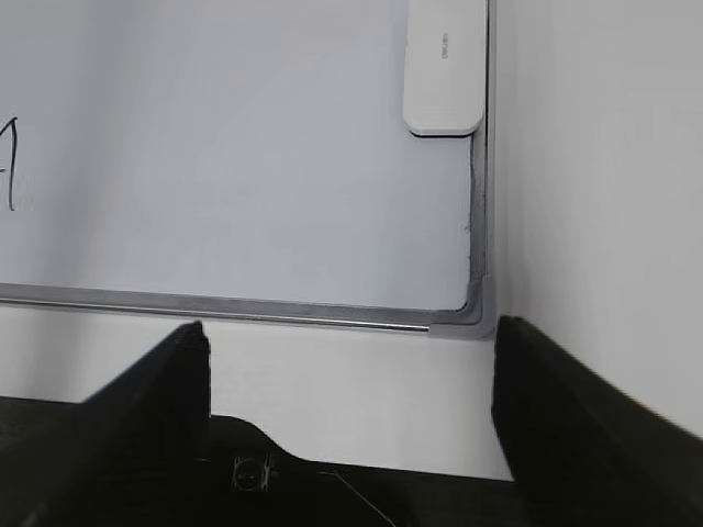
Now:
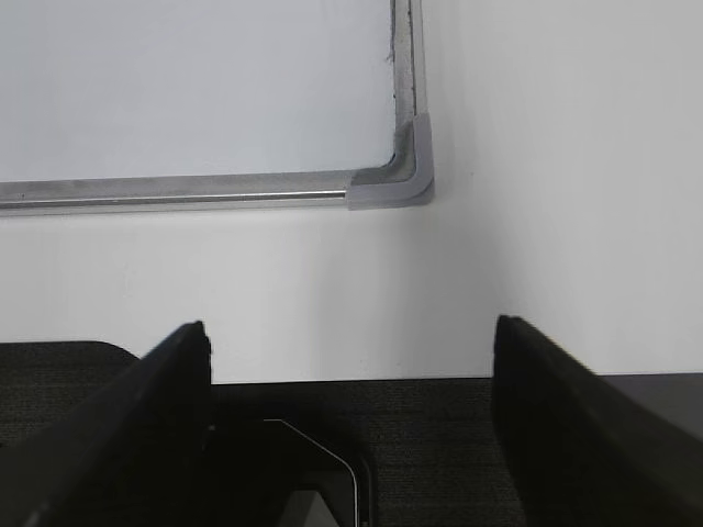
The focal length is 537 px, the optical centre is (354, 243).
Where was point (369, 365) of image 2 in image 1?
[437, 464]
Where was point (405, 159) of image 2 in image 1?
[475, 307]
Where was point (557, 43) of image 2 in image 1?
[598, 224]
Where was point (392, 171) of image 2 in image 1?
[464, 315]
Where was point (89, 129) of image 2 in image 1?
[243, 260]
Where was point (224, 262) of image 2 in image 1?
[332, 370]
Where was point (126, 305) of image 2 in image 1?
[259, 395]
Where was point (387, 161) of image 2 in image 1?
[460, 307]
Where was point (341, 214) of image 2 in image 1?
[422, 342]
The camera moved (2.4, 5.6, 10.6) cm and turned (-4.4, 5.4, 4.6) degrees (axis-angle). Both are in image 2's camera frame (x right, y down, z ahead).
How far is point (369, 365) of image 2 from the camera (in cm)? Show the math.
In image 1: (437, 464)
Lens distortion: small
Without the rotation = (437, 464) rotated by (4.4, -5.4, -4.6) degrees = (399, 410)
Disparity in y = 410 - 365 = 45 px
Pixels from centre = 410 - 243 = 167 px
Depth = (focal length × move down - pixels from centre × move ahead) / disparity = (537 × 5.6 - 167 × 10.6) / 45 = (3007.2 - 1770.2) / 45 = 1237 / 45 = 27.5 cm
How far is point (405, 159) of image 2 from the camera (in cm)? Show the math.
In image 1: (475, 307)
Lens distortion: small
Without the rotation = (475, 307) rotated by (4.4, -5.4, -4.6) degrees = (425, 257)
Disparity in y = 257 - 159 = 98 px
Pixels from centre = 257 - 243 = 14 px
Depth = (focal length × move down - pixels from centre × move ahead) / disparity = (537 × 5.6 - 14 × 10.6) / 98 = (3007.2 - 148.4) / 98 = 2858.8 / 98 = 29.2 cm
